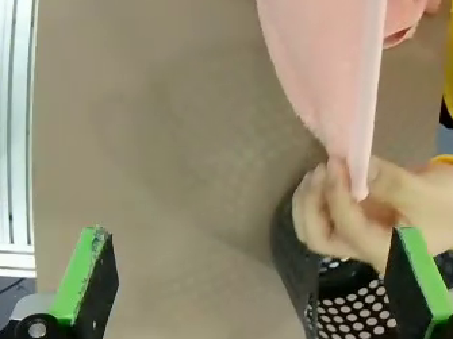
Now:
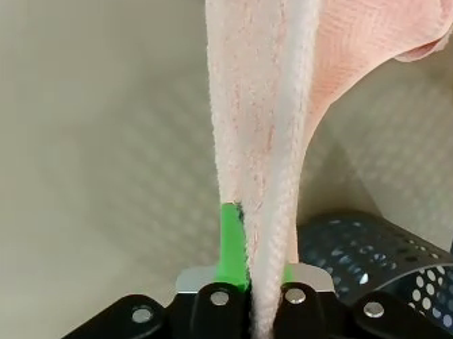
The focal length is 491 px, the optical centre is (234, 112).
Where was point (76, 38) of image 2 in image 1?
[131, 25]
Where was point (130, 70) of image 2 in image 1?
[173, 51]
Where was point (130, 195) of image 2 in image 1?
[170, 152]
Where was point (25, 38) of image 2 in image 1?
[90, 24]
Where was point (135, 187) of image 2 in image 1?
[174, 145]
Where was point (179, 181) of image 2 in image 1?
[209, 141]
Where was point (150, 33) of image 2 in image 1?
[189, 22]
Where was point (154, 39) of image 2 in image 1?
[192, 27]
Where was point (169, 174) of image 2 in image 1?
[202, 135]
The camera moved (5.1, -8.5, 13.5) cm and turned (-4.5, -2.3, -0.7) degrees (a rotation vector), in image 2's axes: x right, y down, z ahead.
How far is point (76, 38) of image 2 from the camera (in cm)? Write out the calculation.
Match in image 1: (131, 25)
Lens distortion: too large to triangulate
Depth by eye ≈ 46.0 cm
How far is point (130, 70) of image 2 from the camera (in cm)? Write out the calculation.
Match in image 1: (173, 51)
Lens distortion: small
Corrected for the turn = (173, 51) rotated by (4.5, 2.3, 0.7) degrees = (193, 11)
Disparity in x = 193 - 130 = 63 px
Pixels from centre = 193 - 234 = -41 px
Depth = (focal length × move right - pixels from centre × move ahead) / disparity = (491 × 5.1 - (-41) × 13.5) / 63 = (2504.1 - (-553.5)) / 63 = 3057.6 / 63 = 48.5 cm
